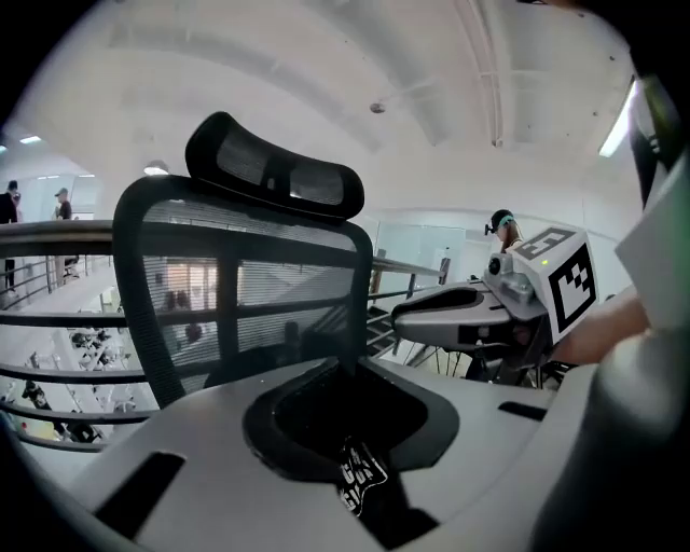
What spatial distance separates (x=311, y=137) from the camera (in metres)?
2.88

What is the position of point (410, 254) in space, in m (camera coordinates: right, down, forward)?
(1.872, -0.610, 4.471)

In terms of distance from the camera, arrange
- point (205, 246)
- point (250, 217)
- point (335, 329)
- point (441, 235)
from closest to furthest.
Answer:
point (205, 246), point (250, 217), point (335, 329), point (441, 235)

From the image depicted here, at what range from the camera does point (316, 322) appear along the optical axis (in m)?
0.36

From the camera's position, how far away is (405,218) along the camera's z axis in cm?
423.8

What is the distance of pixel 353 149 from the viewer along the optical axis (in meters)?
3.17

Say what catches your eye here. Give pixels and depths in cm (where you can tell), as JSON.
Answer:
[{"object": "backrest", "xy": [249, 314], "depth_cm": 26.8}, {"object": "white printed label", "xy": [364, 488]}]

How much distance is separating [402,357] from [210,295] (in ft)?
5.74

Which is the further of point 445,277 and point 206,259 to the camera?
point 445,277

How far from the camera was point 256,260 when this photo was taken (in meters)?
0.27

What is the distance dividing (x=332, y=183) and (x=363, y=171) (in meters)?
4.04

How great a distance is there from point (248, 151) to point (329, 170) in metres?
0.19

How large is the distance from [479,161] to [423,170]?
105.2cm

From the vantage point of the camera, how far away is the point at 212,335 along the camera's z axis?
0.738 feet

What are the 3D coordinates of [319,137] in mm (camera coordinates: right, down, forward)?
(-549, -3011, 2878)

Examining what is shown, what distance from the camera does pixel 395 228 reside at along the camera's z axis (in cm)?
475.6

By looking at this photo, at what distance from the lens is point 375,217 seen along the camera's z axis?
454.2cm

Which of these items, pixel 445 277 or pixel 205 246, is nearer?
pixel 205 246
